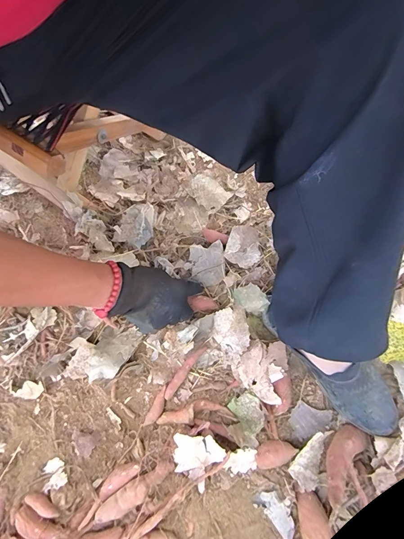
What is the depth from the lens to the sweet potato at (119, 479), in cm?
43.2
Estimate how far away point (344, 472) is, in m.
0.380
